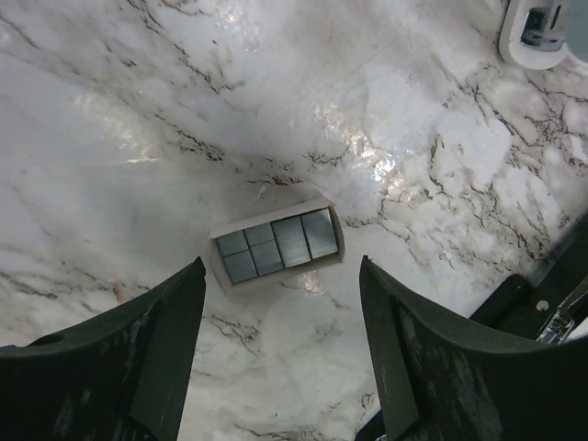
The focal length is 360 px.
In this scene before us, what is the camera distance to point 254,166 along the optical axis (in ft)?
0.512

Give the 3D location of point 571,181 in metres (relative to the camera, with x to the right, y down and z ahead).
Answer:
(0.142, -0.021, 0.183)

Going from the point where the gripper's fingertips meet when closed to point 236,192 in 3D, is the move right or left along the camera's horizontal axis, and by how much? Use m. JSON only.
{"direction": "left", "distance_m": 0.020}

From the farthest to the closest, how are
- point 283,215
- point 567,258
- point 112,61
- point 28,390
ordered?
1. point 567,258
2. point 283,215
3. point 112,61
4. point 28,390

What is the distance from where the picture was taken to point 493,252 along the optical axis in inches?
7.58

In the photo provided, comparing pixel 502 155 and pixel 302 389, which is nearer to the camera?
pixel 502 155

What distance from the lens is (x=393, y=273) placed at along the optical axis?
187 mm

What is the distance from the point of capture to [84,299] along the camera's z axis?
0.547 feet

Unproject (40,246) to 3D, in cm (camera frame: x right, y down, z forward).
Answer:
(-11.1, 1.1, 15.4)

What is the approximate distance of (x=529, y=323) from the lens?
18.4 cm

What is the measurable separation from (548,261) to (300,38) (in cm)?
17.9

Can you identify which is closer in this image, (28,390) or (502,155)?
(28,390)

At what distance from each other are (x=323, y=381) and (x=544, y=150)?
0.554 feet

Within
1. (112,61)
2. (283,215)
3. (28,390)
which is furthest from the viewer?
(283,215)

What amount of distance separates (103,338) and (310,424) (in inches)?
7.21

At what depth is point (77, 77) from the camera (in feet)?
0.437

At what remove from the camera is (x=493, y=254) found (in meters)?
0.193

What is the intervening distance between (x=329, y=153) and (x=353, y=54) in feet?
0.134

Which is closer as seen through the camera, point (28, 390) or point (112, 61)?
point (28, 390)

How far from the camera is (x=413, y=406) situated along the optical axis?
0.081 metres

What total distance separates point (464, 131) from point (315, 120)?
0.070 m

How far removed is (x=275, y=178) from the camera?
0.159 metres

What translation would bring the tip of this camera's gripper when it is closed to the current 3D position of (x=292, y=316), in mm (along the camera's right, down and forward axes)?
(4, 29, 39)

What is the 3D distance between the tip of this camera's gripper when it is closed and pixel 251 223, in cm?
2.7

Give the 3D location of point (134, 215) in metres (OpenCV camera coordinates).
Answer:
(-0.070, -0.003, 0.156)

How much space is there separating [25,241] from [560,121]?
249 mm

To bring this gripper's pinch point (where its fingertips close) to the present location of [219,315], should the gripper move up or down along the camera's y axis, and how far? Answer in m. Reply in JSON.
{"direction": "down", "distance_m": 0.027}
